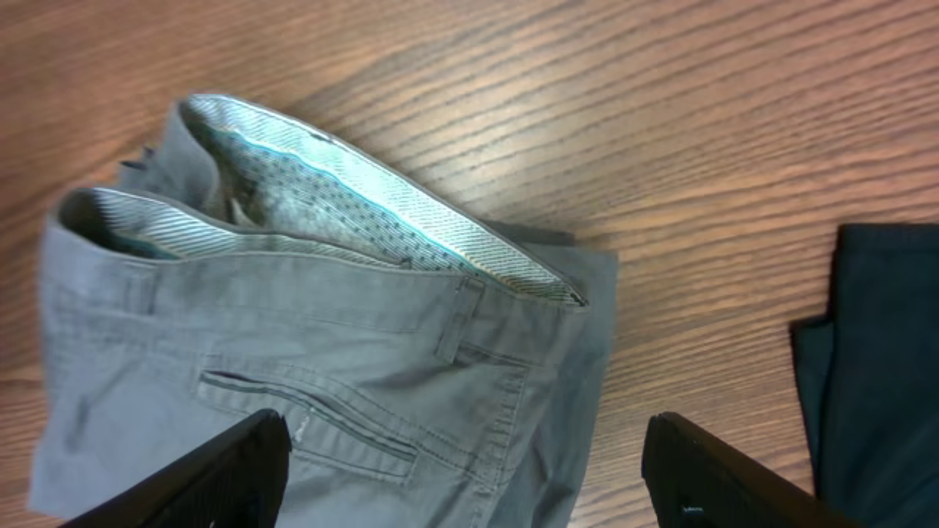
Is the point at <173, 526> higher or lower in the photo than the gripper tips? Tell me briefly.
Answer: The point at <173, 526> is lower in the photo.
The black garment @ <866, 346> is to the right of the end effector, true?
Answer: yes
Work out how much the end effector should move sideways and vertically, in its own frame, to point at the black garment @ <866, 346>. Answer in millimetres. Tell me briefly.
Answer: Go 221 mm right and 80 mm down.
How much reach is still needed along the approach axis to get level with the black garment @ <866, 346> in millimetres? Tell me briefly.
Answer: The black garment @ <866, 346> is 148 mm ahead.
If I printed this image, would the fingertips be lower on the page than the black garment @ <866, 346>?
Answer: Yes.
